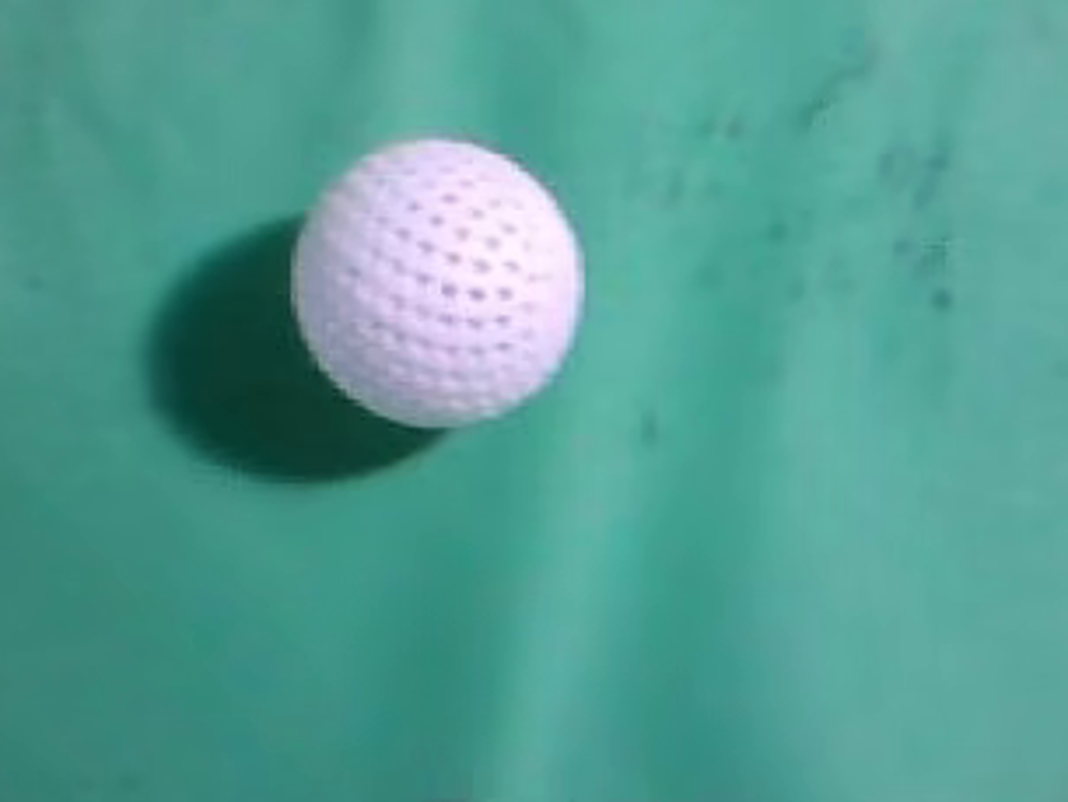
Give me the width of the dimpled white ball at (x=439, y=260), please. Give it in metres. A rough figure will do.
0.04 metres
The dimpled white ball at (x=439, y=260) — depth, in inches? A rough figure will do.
9 inches
